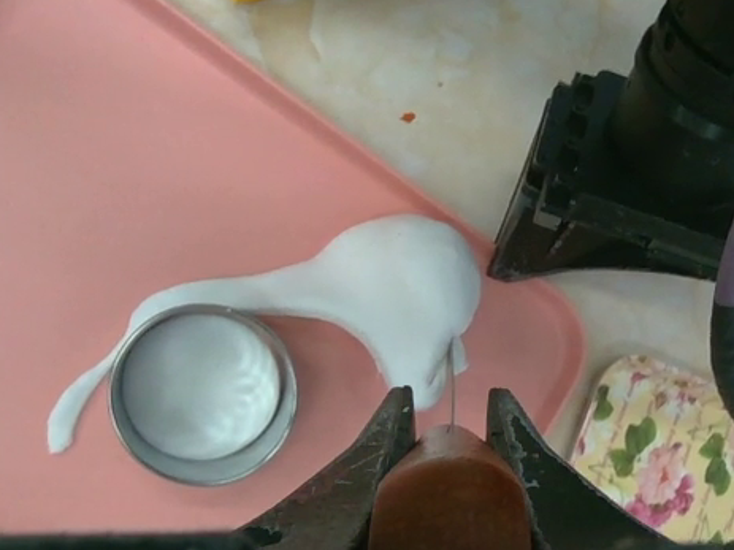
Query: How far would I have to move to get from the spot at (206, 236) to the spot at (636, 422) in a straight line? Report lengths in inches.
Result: 9.5 inches
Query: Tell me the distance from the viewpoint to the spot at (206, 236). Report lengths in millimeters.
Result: 309 millimeters
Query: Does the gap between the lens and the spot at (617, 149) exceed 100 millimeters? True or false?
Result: true
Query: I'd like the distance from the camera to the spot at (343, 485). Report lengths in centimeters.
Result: 9.4 centimeters
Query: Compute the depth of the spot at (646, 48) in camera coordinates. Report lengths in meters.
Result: 0.219 meters
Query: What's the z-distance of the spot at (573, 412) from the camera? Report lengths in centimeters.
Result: 35.1 centimeters
